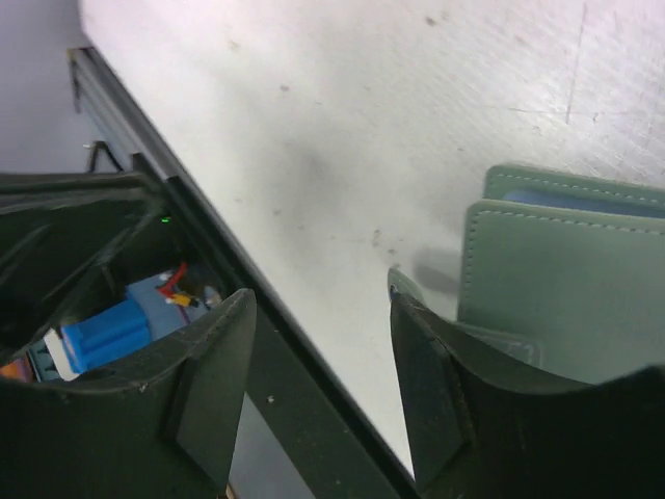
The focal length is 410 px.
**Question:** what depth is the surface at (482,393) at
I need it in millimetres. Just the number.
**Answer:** 64

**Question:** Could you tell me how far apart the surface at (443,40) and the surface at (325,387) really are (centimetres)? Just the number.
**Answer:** 24.3

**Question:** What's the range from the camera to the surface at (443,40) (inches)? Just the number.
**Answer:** 5.9

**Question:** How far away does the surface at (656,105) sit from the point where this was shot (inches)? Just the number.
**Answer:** 4.3

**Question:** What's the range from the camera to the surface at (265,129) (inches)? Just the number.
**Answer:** 9.9

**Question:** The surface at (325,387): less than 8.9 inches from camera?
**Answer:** Nope

